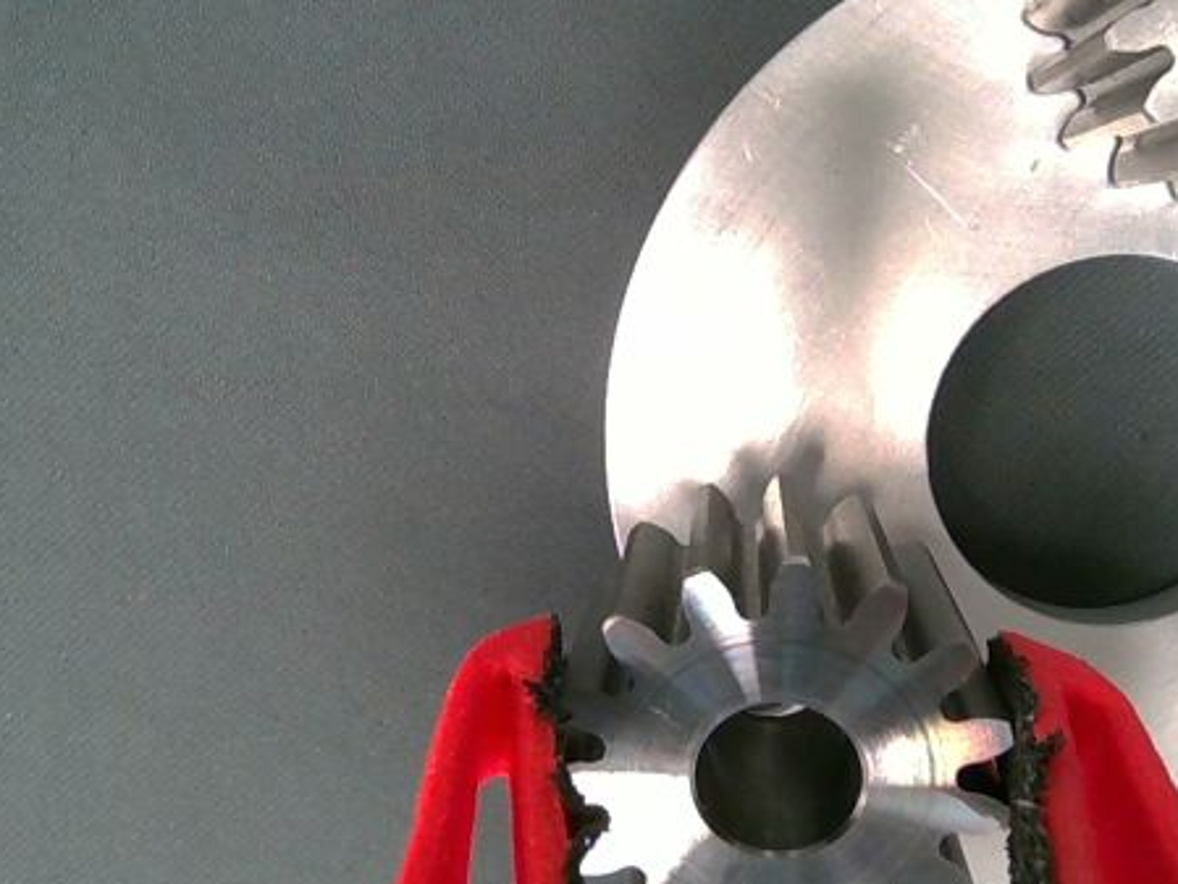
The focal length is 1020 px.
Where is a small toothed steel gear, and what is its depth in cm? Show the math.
Location: (775, 701)
Edges: (587, 734), (1004, 724)
Size in pixels = sqrt((1004 - 587)^2 + (734 - 724)^2) = 417 px
Physical size ≈ 3.5 cm
Distance = focal length * physical size / size in pixels = 1020 * 3.5 / 417 = 8.6 cm
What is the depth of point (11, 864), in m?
0.153
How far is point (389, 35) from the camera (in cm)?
13.6
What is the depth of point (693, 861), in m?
0.088
